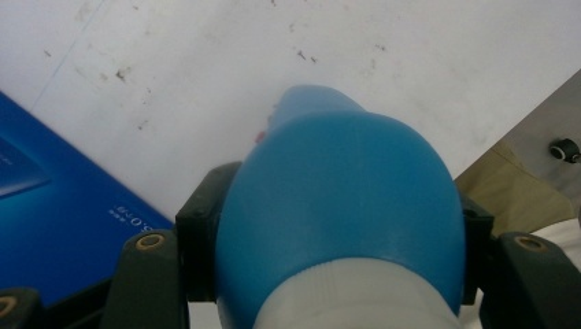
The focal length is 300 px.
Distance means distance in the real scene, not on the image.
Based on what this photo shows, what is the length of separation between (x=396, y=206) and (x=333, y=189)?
0.014 meters

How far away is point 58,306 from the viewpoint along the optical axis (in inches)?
2.46

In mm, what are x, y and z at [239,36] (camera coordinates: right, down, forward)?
(-38, -95, 220)

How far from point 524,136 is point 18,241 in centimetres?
123.6

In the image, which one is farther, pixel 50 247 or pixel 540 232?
pixel 540 232

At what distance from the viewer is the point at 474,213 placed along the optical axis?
0.080 m

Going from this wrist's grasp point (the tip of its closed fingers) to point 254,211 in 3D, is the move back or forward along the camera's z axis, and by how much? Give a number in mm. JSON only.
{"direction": "back", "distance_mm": 44}

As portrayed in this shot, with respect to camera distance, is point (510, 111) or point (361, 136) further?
point (510, 111)

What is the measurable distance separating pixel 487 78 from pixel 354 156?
20.6 centimetres

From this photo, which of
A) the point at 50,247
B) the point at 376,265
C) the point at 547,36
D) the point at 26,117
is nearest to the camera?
the point at 376,265

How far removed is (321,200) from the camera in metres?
0.065

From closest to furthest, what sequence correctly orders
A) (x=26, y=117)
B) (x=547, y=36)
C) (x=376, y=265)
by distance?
1. (x=376, y=265)
2. (x=547, y=36)
3. (x=26, y=117)

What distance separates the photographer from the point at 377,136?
0.073 m

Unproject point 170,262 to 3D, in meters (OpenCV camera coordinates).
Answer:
(-0.026, 0.021, 0.064)

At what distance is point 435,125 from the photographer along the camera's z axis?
22.7 cm

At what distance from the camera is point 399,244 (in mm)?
62

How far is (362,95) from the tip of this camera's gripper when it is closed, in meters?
0.135

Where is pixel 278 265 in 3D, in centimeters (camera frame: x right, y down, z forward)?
(-0.2, 2.1, 6.2)

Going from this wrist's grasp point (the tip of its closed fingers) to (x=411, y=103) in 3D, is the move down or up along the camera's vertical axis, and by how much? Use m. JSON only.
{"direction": "up", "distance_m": 0.054}

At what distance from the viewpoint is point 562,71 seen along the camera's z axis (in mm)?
215

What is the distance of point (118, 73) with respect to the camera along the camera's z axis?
0.750 feet

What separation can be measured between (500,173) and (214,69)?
345 millimetres

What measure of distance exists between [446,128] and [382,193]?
0.631ft

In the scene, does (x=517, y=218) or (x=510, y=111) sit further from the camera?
(x=517, y=218)

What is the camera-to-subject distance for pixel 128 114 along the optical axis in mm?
237

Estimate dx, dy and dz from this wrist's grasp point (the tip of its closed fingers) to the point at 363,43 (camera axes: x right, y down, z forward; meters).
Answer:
(0.044, -0.097, 0.103)

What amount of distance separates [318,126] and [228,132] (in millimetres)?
174
